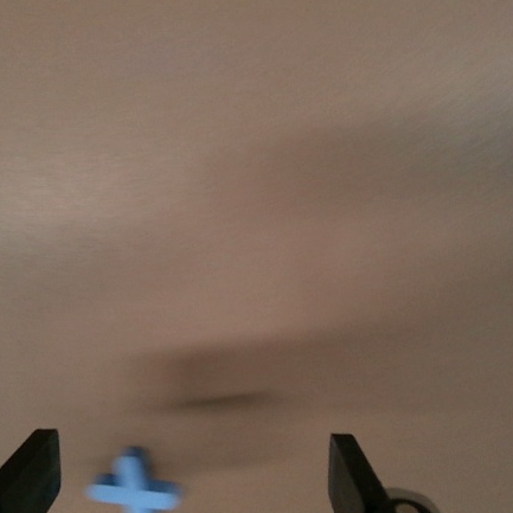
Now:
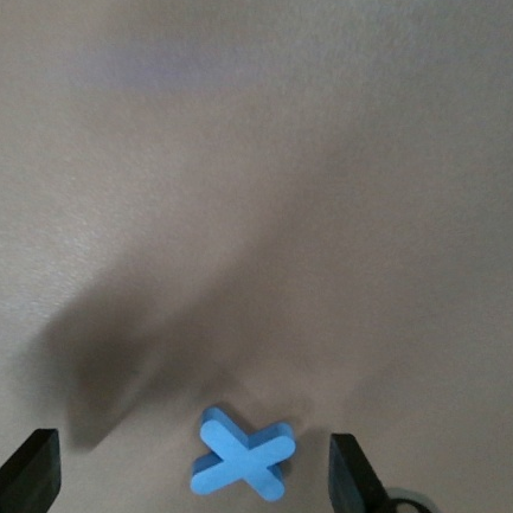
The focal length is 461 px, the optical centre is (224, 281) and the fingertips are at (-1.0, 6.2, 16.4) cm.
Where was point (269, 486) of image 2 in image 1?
out of view
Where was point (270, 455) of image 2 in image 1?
[153, 502]
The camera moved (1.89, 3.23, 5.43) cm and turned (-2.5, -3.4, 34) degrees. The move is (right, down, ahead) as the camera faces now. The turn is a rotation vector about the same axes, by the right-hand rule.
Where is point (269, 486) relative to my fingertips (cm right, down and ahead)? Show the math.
In image 1: out of view, so can't triangulate
Depth ≈ 15.4 cm
Right of the camera = (x - centre x) × depth / focal length = (269 - 224) × 15.4 / 461 = 1.5 cm
Down from the camera = (y - centre y) × depth / focal length = (486 - 281) × 15.4 / 461 = 6.8 cm
Offset = (right, down, depth) - fingertips = (1.5, 6.8, 15.4) - (-1.0, 6.2, 16.4) = (2.5, 0.6, -1.0) cm
Would closing now pinch that exact spot? maybe
